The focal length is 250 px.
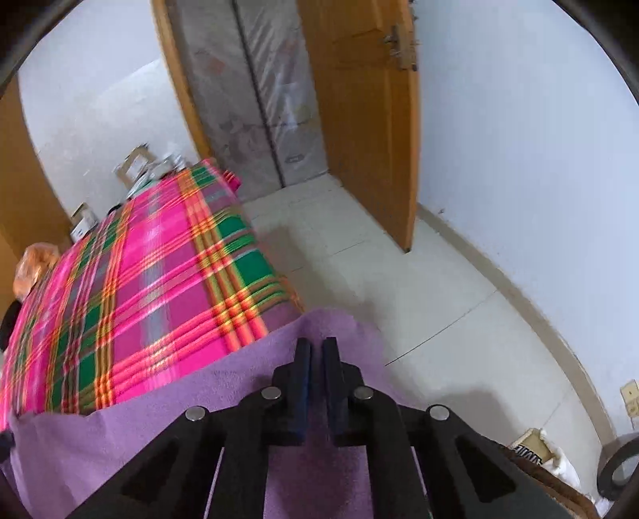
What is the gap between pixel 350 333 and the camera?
0.137 metres

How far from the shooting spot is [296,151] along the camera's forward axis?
5.296 ft

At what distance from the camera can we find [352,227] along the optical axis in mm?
1336

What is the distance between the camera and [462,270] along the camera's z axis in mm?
1003

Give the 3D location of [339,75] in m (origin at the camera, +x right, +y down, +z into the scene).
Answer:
(0.116, -1.048, 0.922)

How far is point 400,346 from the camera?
0.855 m

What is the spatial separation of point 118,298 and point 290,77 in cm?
169.9

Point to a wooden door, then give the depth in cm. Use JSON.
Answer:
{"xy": [359, 119], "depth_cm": 98.8}

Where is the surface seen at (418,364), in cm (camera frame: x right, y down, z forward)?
(36.7, 30.2, 79.4)

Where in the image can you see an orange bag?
[34,267]

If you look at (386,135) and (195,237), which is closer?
(195,237)

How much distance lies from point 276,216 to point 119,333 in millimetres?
1456

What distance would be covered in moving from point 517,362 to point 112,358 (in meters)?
1.115

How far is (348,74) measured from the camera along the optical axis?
854 millimetres

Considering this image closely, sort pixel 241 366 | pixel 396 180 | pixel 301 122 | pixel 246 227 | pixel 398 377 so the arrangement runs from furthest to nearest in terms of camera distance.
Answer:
pixel 301 122 → pixel 396 180 → pixel 398 377 → pixel 246 227 → pixel 241 366

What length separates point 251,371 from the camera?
12.3 centimetres

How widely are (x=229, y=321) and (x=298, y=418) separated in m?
0.109

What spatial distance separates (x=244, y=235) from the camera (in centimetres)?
22.5

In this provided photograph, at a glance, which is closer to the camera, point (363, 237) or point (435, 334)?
point (435, 334)
